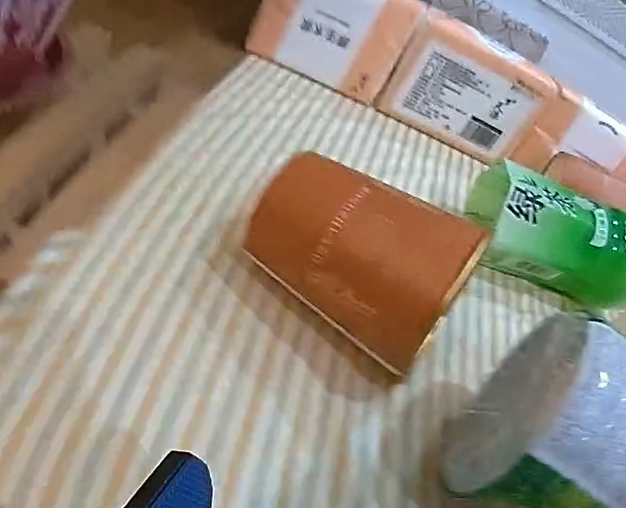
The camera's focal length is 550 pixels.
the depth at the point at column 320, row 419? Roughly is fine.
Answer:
Roughly 0.20 m from the viewpoint.
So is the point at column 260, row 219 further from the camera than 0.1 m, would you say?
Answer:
yes
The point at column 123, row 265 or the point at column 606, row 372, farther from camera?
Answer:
The point at column 123, row 265 is farther.
